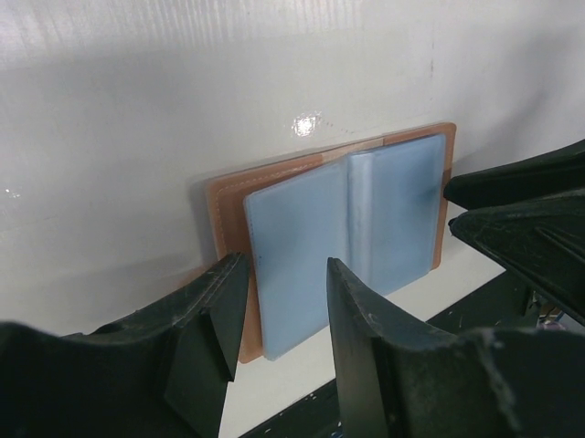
**What is the range offset of the point at <301, 182> behind the point at <98, 113>, in centimetres?**
Around 4.2 cm.

**What is the range offset of the point at <308, 347> behind the point at <37, 173>, in centimetres?**
Around 10.4 cm.

**What is the range offset of the point at <384, 74> behind the point at <53, 151>, in centimetres?**
Around 5.6 cm.

**How much distance lies between the point at <98, 113> and the point at <384, 74>, point to point, in centimetres?**
Around 13.2 cm.

**what is distance of the point at <261, 225> to the camera
Answer in centimetres.**
Around 16.3 cm.

**Could you tell me how far apart the point at <301, 182> and the point at <261, 225> really are, in centimetres?**
Around 2.7 cm.

